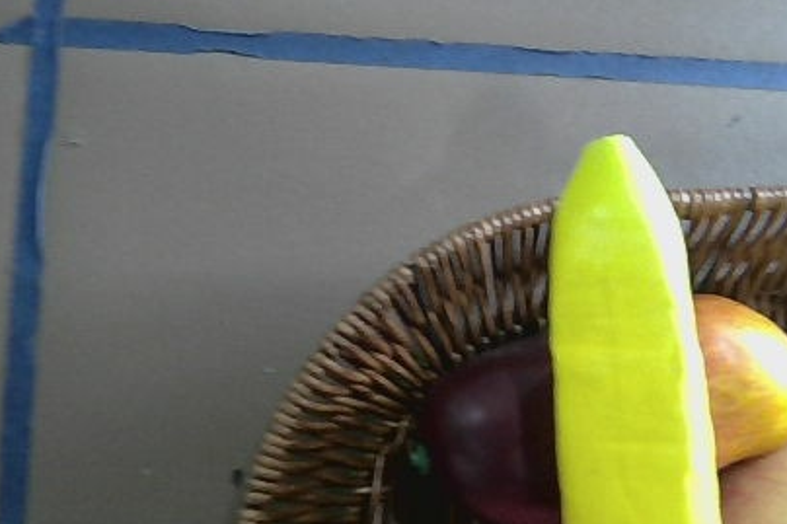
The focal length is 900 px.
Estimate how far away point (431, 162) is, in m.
0.31
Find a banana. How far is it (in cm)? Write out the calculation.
Location: (634, 439)
Edge pixels: (558, 455), (711, 434)
Apparent size = √((711 − 558)² + (455 − 434)²) = 154 px
Real size ≈ 3.6 cm
Distance = focal length × real size ÷ apparent size = 900 × 3.6 ÷ 154 = 21.0 cm
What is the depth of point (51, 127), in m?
0.30
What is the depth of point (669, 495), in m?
0.21
